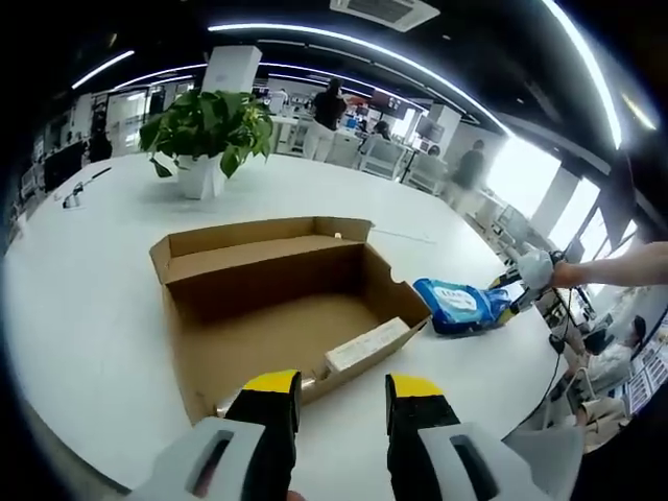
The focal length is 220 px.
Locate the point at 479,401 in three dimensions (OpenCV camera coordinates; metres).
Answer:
(0.229, 0.219, 0.272)

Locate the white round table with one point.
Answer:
[105, 313]

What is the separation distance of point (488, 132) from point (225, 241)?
5.88 metres

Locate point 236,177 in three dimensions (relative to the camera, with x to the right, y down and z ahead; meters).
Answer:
(-0.349, -0.304, 0.608)

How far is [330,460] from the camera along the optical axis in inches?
6.82

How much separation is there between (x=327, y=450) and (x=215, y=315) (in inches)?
8.47

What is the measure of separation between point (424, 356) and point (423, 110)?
6.39 m

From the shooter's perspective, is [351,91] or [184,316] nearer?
[184,316]

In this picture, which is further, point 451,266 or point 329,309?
point 451,266

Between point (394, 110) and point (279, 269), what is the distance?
3.24 meters

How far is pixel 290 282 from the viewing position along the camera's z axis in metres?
0.30

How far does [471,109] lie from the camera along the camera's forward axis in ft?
11.08

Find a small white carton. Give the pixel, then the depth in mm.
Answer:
(364, 347), 230 mm

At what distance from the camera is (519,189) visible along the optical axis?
3213 mm

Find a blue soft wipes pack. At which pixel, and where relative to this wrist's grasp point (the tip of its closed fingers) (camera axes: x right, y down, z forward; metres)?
(458,305), offset (0.217, 0.013, 0.244)

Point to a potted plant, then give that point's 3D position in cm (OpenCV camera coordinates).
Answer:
(203,135), at (-29.0, -28.1, 31.8)

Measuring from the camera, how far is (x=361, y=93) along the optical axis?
14.646 ft

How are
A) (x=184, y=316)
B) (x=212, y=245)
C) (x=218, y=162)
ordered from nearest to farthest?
1. (x=184, y=316)
2. (x=212, y=245)
3. (x=218, y=162)

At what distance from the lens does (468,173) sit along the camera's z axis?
274.4 cm

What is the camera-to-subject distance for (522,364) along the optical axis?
36.0 cm

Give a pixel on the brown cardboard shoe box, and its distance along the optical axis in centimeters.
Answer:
[272, 313], 29.6 centimeters

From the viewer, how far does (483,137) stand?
375.6 centimetres
